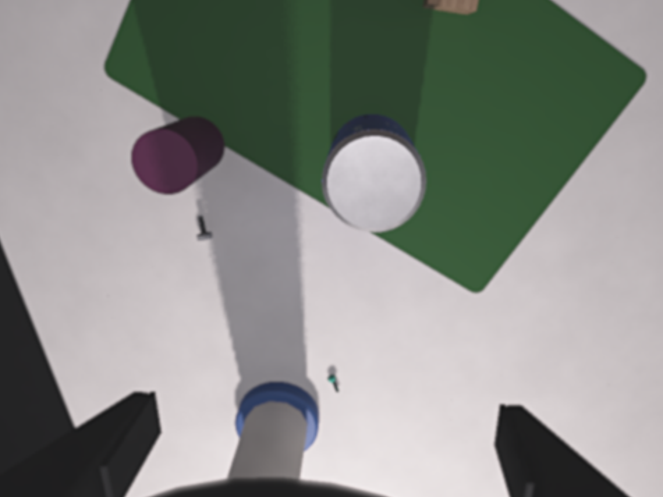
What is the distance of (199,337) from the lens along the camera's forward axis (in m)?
0.55

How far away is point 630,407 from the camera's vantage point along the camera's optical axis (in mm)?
550

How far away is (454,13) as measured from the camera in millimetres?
428

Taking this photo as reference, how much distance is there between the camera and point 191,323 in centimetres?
54.2

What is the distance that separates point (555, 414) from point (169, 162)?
468mm

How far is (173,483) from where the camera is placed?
61.8 centimetres

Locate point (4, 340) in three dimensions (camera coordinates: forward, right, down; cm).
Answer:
(153.5, -93.0, 26.4)

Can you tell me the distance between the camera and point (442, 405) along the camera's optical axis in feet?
1.84

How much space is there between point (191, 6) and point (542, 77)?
0.30 m

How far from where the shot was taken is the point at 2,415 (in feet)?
5.34

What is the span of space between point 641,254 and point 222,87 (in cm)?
41.8

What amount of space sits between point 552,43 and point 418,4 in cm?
11.6

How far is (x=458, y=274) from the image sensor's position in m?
0.51

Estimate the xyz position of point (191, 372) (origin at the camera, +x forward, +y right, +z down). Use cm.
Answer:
(56.3, -14.9, 13.3)
